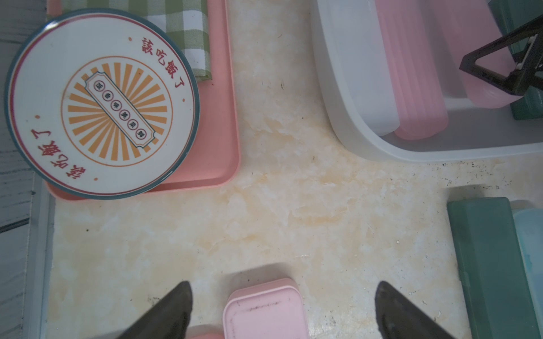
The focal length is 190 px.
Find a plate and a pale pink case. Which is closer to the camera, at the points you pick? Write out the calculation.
Plate: pixel (99, 103), depth ≈ 22.8 cm
Pale pink case: pixel (264, 311), depth ≈ 20.7 cm
Comparison: 20.7 < 22.8
Closer to the camera: pale pink case
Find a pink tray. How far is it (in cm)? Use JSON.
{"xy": [217, 117], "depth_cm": 25.6}
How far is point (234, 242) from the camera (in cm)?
23.9
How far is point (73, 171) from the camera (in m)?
0.216
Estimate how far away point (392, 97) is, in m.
0.250
